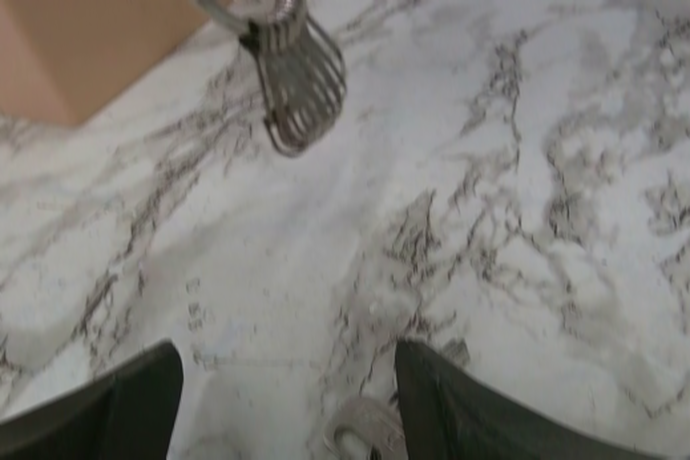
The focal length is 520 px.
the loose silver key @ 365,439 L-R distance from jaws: 0.8 inches to the right
